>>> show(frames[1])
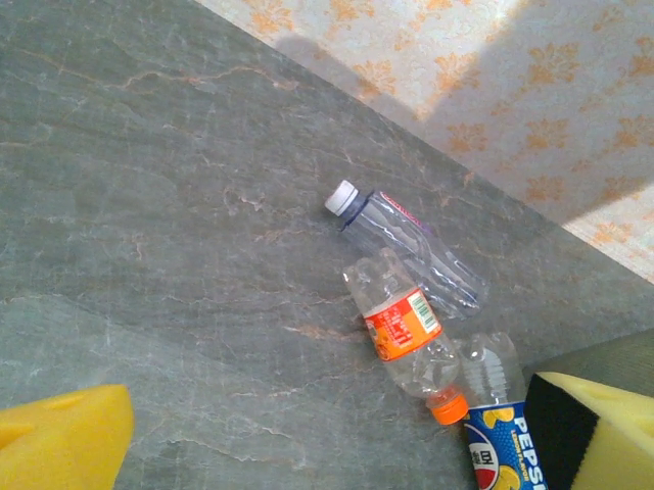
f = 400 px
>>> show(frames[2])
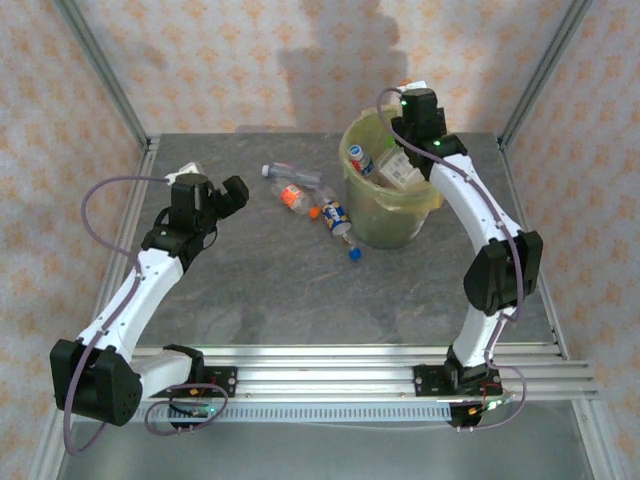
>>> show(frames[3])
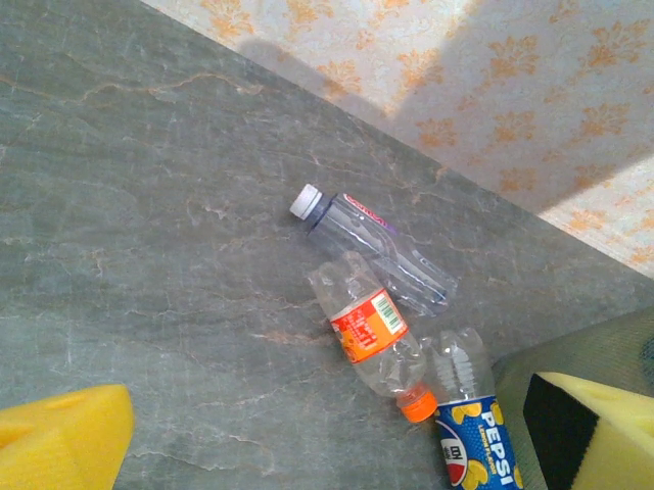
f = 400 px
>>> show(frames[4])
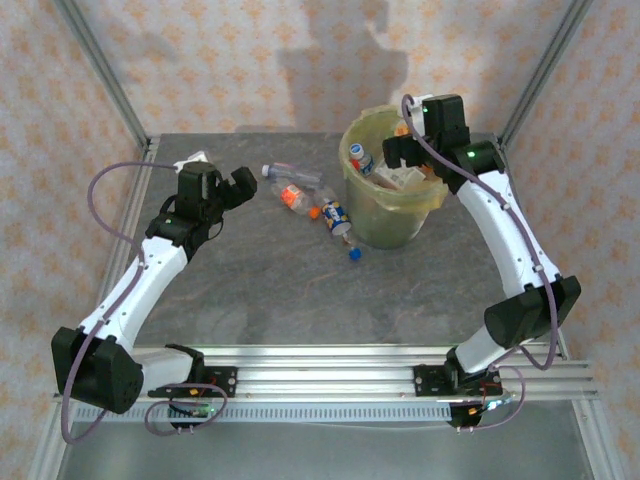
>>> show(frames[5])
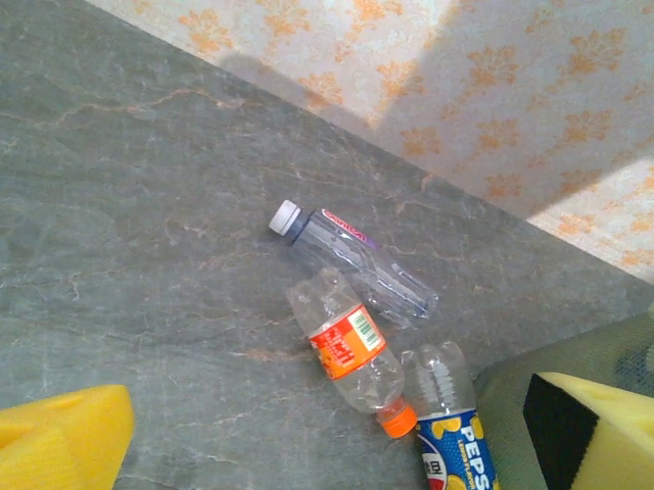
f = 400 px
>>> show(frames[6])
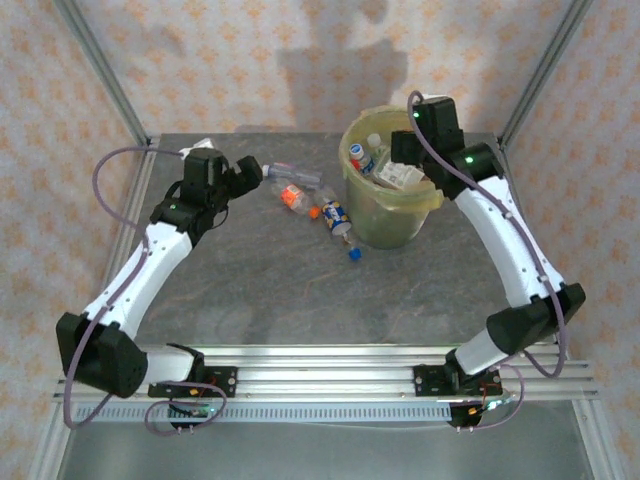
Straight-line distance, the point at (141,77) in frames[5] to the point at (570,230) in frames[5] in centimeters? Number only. 62.2
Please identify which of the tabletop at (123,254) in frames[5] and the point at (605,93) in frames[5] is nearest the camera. tabletop at (123,254) in frames[5]
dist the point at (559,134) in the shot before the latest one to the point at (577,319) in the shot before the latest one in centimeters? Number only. 26.4
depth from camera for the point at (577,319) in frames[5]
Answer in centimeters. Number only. 56.3
